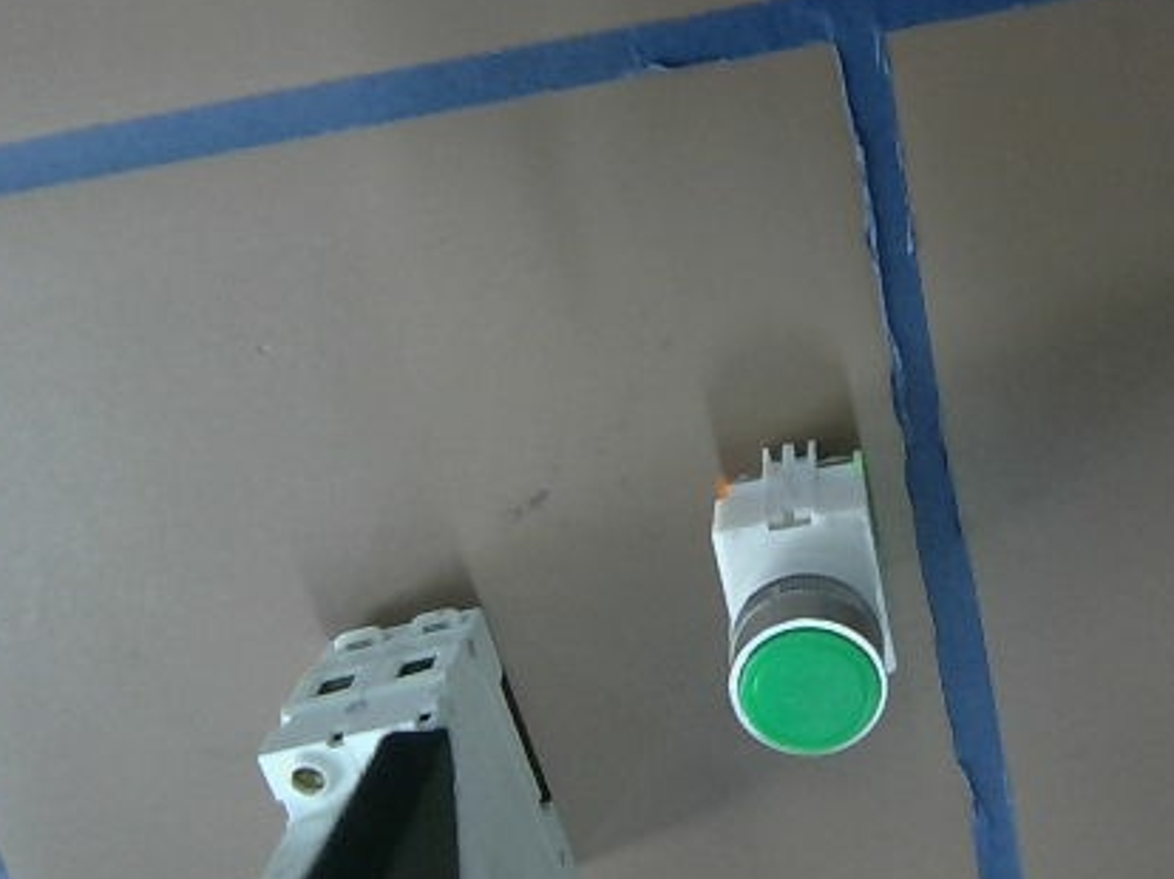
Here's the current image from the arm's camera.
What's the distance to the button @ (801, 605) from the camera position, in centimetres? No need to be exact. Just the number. 22
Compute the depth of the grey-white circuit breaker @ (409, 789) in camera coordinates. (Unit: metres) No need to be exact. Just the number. 0.13
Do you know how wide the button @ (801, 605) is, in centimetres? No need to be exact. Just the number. 3
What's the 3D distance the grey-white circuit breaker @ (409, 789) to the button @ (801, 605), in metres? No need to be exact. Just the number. 0.11
